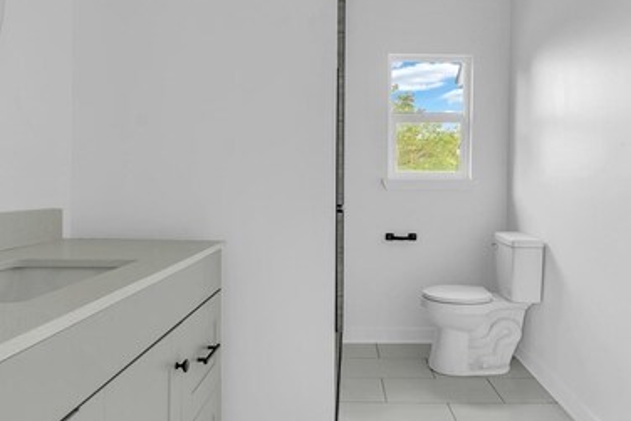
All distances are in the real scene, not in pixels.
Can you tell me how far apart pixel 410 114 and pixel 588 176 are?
155 cm

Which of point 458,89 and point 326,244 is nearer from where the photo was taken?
point 326,244

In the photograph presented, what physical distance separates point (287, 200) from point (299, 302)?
373mm

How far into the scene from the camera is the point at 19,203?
1.73 m

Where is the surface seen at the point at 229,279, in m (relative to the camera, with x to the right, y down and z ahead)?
(-0.31, 0.24, 1.96)

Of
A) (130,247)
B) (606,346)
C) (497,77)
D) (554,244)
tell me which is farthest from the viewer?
(497,77)

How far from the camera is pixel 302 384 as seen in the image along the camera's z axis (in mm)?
1960

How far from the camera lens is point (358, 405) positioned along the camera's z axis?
2744mm

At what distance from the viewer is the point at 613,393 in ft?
7.24

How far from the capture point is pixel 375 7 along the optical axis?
3.64 m

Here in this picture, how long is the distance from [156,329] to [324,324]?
2.69 ft

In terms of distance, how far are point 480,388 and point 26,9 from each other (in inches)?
109

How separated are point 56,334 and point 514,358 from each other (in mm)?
3169

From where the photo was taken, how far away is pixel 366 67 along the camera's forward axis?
365cm

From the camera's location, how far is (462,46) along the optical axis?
3.62m

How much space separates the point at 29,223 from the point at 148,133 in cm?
48

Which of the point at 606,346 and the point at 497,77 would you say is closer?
the point at 606,346

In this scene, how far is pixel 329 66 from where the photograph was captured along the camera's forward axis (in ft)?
6.19

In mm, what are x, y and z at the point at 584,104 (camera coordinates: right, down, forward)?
(1304, -512, 2443)

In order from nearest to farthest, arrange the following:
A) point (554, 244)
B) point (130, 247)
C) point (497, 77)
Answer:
point (130, 247) < point (554, 244) < point (497, 77)

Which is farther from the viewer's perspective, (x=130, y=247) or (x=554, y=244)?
(x=554, y=244)

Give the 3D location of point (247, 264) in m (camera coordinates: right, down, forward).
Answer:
(-0.24, 0.19, 1.95)

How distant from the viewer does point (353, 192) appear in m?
3.69
